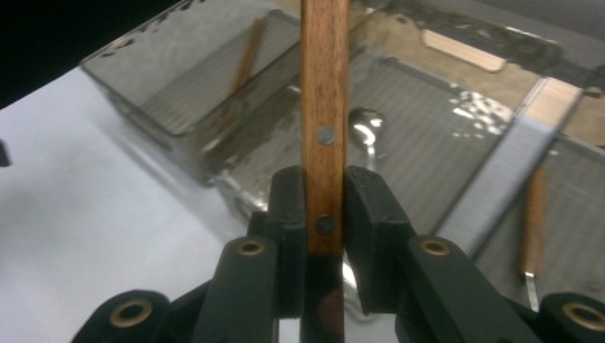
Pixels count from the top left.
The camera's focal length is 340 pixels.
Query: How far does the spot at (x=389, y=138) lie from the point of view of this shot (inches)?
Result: Close to 12.8 inches.
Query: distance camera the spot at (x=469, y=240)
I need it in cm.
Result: Somewhere near 26.2 centimeters.
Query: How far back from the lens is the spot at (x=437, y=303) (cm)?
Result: The spot at (x=437, y=303) sits about 5.5 centimeters away.
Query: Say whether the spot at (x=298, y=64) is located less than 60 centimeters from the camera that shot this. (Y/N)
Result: Y
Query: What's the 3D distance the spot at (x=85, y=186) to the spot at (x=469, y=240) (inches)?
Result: About 13.6 inches.
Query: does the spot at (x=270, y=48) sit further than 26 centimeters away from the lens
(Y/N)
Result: Y
